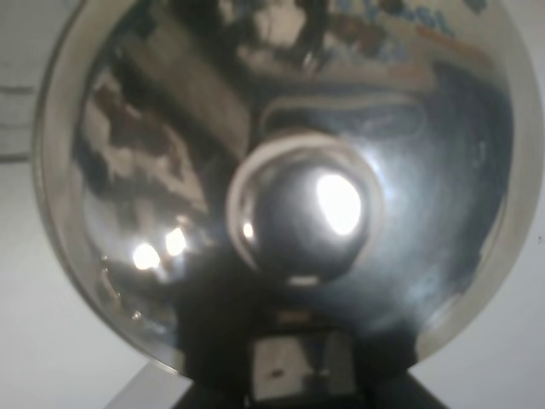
the point at <1, 95> range from camera (cm): 20.3
the point at <2, 215> distance from the point at <45, 270> (cm): 6.7
the point at <60, 365> depth value (cm): 42.3
sensor-to-point at <2, 215> distance (cm): 25.2
depth reading for the point at <53, 315> (cm): 35.7
the point at <1, 95> / the point at <34, 298> distance (cm): 16.6
3D distance between the point at <60, 365> and the point at <50, 352> (cm): 3.2
the point at <50, 352> distance from viewpoint (cm): 39.6
